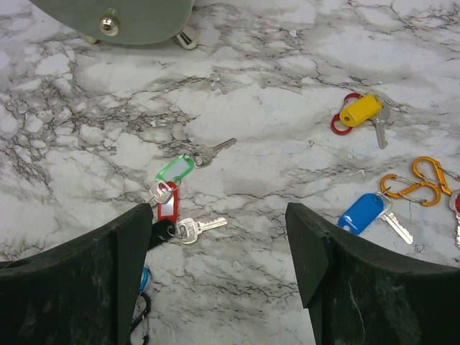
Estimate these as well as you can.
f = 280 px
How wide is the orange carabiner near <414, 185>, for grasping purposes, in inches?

Around 0.8 inches across.

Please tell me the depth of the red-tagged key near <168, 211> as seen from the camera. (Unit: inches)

11.7 inches, roughly.

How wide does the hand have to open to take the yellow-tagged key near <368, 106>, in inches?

0.9 inches wide.

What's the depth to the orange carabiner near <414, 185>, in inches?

I'd say 10.3 inches.

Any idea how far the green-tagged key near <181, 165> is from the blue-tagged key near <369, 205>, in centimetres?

About 19.5 centimetres apart.

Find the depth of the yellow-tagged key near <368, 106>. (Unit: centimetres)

About 28.7 centimetres from the camera.

